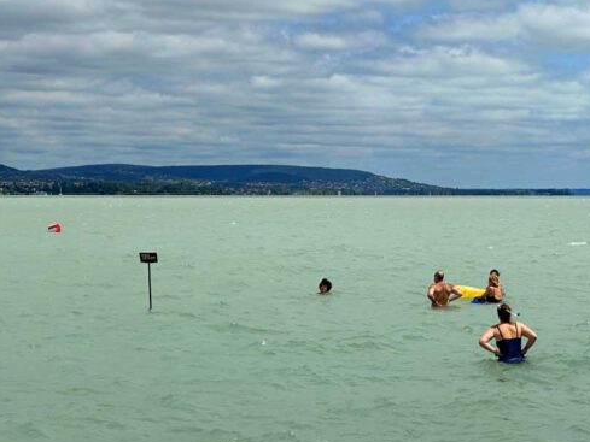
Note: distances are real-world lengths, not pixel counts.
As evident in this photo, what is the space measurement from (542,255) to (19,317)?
3722 centimetres

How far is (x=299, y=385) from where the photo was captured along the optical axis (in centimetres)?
1995

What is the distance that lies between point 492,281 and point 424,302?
263cm

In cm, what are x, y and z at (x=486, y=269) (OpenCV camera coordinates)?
(992, 250, 5065)

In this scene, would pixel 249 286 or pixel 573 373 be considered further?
pixel 249 286

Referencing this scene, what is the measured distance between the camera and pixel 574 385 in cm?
1980

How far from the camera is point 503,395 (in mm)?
18916

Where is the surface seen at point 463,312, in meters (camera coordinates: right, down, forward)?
(5.37, 2.92, 31.15)

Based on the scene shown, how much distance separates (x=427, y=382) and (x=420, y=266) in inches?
1234

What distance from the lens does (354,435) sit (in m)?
16.2

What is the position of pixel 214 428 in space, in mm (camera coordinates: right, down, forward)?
(-1379, 3541, 16717)

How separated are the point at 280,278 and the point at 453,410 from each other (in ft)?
86.9

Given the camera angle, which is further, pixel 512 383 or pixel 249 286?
pixel 249 286

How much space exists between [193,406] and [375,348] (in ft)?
24.1

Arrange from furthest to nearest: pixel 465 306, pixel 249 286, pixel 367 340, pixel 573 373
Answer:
pixel 249 286, pixel 465 306, pixel 367 340, pixel 573 373

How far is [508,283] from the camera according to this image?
42274 millimetres

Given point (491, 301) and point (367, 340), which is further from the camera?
point (491, 301)

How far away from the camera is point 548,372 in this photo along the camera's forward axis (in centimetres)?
2107

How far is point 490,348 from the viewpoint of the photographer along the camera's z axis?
69.7ft

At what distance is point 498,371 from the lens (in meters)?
21.1

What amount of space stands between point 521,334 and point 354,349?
4.37 meters

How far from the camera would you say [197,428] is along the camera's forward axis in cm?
1672

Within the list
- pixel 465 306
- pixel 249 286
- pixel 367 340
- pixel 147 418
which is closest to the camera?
pixel 147 418
